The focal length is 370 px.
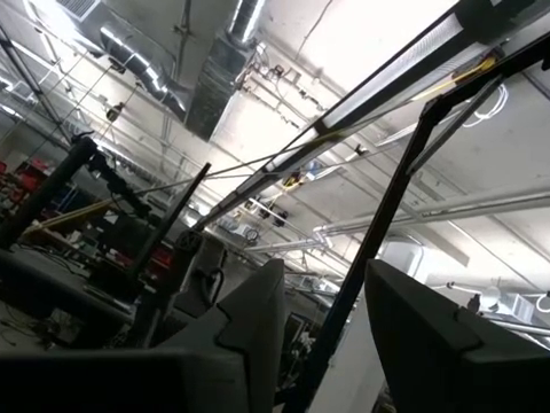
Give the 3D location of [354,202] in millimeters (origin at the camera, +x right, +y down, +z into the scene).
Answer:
(939, -46, 4334)

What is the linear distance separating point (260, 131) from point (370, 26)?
186.2cm

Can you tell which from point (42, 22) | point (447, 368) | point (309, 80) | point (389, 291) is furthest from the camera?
point (42, 22)

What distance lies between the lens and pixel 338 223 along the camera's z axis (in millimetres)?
5021

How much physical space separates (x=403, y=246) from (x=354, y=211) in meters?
0.722

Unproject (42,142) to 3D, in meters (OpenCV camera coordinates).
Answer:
(-3.216, -0.882, 5.278)

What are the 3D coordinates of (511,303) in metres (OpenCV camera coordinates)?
(2.690, 1.101, 4.048)

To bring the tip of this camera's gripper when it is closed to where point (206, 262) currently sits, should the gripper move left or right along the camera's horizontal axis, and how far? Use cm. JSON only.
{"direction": "left", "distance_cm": 10.0}

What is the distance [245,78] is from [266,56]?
0.423m

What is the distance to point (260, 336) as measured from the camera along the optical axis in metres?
0.068

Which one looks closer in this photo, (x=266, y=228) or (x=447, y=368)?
(x=447, y=368)

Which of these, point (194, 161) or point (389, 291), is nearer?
point (389, 291)

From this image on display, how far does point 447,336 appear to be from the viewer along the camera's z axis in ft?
0.203

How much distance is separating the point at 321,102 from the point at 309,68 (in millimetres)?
322

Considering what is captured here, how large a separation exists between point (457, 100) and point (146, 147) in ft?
17.285

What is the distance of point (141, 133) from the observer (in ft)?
17.943

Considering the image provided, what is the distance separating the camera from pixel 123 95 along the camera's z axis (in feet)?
15.529

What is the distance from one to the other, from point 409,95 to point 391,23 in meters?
0.684

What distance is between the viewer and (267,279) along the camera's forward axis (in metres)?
0.093

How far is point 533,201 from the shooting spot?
2745mm

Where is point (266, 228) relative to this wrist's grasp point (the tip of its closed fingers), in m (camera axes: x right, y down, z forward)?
(-0.142, 0.324, 5.617)

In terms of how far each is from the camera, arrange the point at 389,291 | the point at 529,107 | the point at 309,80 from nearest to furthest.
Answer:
the point at 389,291 < the point at 529,107 < the point at 309,80

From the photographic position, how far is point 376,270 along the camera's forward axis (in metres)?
0.096

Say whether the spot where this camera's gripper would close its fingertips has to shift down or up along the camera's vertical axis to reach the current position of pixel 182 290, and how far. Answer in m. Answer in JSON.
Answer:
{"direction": "down", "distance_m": 0.076}

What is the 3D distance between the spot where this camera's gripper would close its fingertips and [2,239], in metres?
1.286

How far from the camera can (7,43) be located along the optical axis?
4.610m

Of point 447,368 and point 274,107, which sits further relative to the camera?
point 274,107
